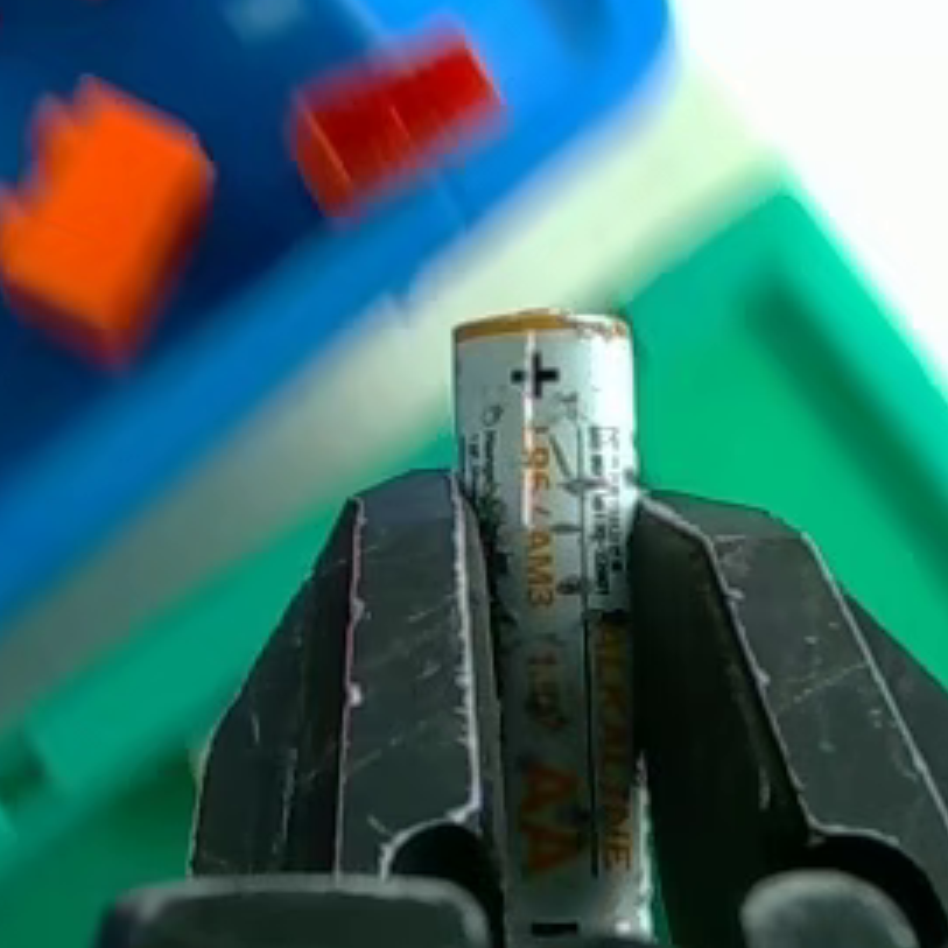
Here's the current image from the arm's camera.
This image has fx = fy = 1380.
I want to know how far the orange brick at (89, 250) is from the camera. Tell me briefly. Relative to the camera, the orange brick at (89, 250) sits at a depth of 19.9cm.
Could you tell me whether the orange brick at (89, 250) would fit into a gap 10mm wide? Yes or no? No
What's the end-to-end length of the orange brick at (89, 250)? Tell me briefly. Taking its longest dimension, the orange brick at (89, 250) measures about 3.6cm.
